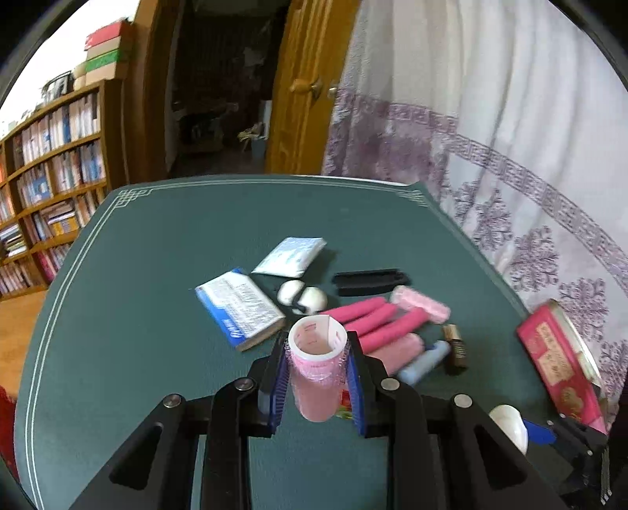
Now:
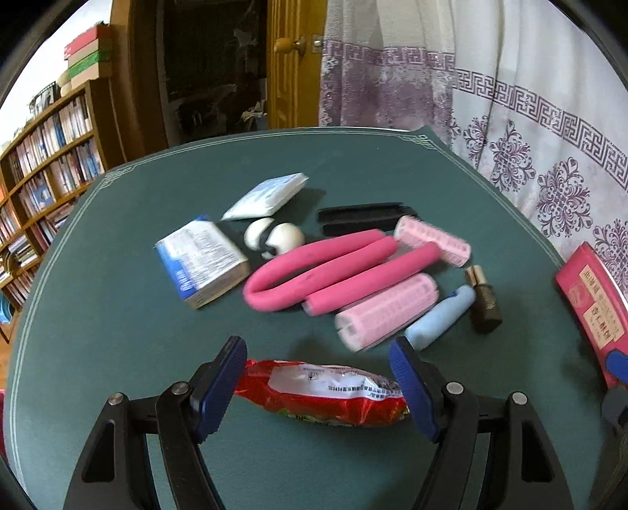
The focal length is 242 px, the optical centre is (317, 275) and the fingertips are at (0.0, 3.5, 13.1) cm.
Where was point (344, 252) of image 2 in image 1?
[358, 316]
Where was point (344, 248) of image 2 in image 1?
[358, 312]
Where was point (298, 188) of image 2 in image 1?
[319, 252]
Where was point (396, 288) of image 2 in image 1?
[394, 344]
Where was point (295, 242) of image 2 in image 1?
[321, 304]
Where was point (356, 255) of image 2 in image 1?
[366, 319]
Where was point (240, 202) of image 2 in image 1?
[270, 259]
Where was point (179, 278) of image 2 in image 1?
[227, 326]
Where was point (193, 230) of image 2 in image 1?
[232, 282]
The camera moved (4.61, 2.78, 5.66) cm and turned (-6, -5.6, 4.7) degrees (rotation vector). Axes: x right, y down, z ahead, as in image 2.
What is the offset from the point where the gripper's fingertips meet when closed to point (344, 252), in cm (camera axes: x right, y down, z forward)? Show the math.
In image 1: (358, 316)
Lens distortion: too large to triangulate
Depth ≈ 17.1 cm
Right of the camera = (x - centre x) × depth / focal length = (344 - 317) × 17.1 / 242 = 1.9 cm
Down from the camera = (y - centre y) × depth / focal length = (252 - 275) × 17.1 / 242 = -1.6 cm
Offset = (right, down, depth) - fingertips = (1.9, -1.6, 17.1) - (0.0, 3.5, 13.1) = (1.9, -5.1, 4.0) cm
If I closed now, would that point be between the fingertips? no
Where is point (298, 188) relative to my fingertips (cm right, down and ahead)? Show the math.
In image 1: (319, 252)
Lens distortion: small
Corrected for the turn = (319, 252) rotated by (6, 5.6, -4.7) degrees = (340, 225)
Disparity in x = 340 - 298 = 42 px
Pixels from centre = 340 - 317 = 23 px
Depth = (focal length × move right - pixels from centre × move ahead) / disparity = (242 × 4.61 - 23 × 5.66) / 42 = (1115.62 - 130.18) / 42 = 985.44 / 42 = 23.5 cm
Right of the camera ≈ -1.9 cm
Down from the camera ≈ -8.9 cm
Offset = (right, down, depth) - fingertips = (-1.9, -8.9, 23.5) - (0.0, 3.5, 13.1) = (-1.9, -12.4, 10.4) cm
If I closed now, would that point be between the fingertips? no
